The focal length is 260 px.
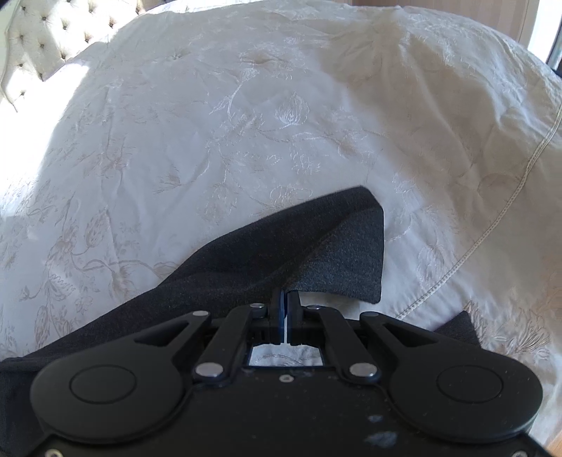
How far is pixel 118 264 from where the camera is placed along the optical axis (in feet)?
0.905

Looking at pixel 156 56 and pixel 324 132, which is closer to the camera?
pixel 324 132

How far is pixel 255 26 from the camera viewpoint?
512 millimetres

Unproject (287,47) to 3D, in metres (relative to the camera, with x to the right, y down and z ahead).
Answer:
(-0.002, -0.398, 0.435)

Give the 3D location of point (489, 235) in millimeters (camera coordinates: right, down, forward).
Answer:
(233, -8, 242)

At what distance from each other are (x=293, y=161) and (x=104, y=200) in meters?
0.285

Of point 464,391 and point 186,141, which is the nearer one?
point 464,391

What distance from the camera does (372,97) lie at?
1.101ft

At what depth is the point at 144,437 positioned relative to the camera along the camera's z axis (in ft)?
0.115

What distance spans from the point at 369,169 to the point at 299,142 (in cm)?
9.8

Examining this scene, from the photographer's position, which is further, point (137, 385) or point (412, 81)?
point (412, 81)

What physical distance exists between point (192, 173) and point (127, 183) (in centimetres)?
11.1

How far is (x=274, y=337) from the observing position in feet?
0.325

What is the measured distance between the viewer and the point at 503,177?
229 millimetres

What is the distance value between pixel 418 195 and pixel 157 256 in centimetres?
30.9

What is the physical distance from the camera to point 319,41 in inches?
16.72

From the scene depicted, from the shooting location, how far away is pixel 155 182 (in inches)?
12.79

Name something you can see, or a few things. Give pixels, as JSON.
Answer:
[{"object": "tufted headboard", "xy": [46, 42]}, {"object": "pants", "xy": [316, 246]}]
